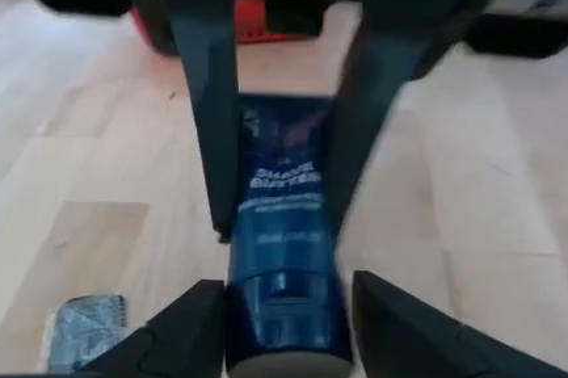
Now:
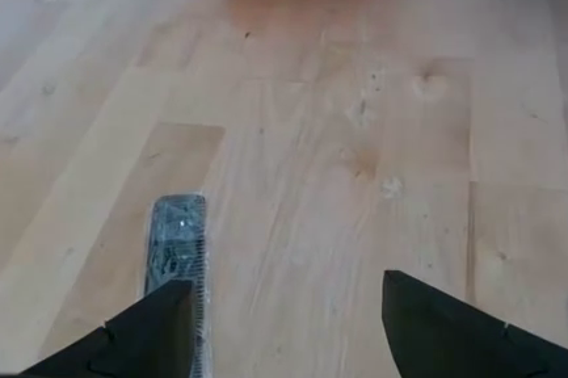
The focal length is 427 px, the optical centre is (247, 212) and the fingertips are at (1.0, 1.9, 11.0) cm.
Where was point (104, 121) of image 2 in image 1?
out of view
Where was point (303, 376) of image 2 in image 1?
out of view
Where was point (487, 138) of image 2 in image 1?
[453, 198]
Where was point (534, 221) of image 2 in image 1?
[524, 293]
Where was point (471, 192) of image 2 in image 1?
[447, 264]
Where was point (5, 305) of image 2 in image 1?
out of view
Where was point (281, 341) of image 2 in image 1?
out of view
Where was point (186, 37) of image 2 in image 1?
[103, 101]
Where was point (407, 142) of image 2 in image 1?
[367, 208]
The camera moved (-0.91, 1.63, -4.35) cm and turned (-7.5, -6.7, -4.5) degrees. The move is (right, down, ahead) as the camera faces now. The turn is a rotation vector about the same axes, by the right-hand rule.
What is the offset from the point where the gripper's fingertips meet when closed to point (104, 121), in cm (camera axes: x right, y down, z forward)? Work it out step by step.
Same point in image 1: out of view, so can't triangulate
Estimated depth ≈ 28.4 cm
Right of the camera = (x − centre x) × depth ÷ focal length = (104 − 247) × 28.4 ÷ 427 = -9.5 cm
Down from the camera = (y − centre y) × depth ÷ focal length = (121 − 212) × 28.4 ÷ 427 = -6.1 cm
Offset = (right, down, depth) − fingertips = (-9.5, -6.1, 28.4) − (1.0, 1.9, 11.0) = (-10.5, -8.0, 17.4) cm
Is that point where the fingertips would close? no
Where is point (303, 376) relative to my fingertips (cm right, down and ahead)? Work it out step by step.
Same point in image 1: out of view, so can't triangulate
Estimated depth ≈ 17.8 cm
Right of the camera = (x − centre x) × depth ÷ focal length = (303 − 247) × 17.8 ÷ 427 = 2.3 cm
Down from the camera = (y − centre y) × depth ÷ focal length = (376 − 212) × 17.8 ÷ 427 = 6.8 cm
Offset = (right, down, depth) − fingertips = (2.3, 6.8, 17.8) − (1.0, 1.9, 11.0) = (1.3, 4.9, 6.8) cm
Is that point where the fingertips would close? no
